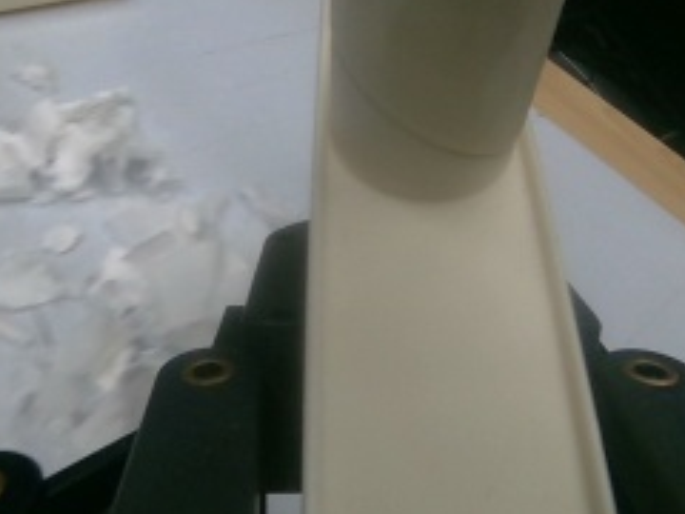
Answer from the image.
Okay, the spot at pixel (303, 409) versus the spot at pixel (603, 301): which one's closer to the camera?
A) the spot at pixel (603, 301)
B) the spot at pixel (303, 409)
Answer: B) the spot at pixel (303, 409)
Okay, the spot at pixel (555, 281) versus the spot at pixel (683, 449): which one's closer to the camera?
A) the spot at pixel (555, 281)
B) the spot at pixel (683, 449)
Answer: B) the spot at pixel (683, 449)
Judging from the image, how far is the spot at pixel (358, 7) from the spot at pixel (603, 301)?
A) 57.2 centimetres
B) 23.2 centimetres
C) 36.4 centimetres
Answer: B) 23.2 centimetres
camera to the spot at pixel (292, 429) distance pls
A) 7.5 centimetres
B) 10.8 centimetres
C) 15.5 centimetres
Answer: A) 7.5 centimetres
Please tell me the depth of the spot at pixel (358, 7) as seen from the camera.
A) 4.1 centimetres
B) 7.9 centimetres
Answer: B) 7.9 centimetres
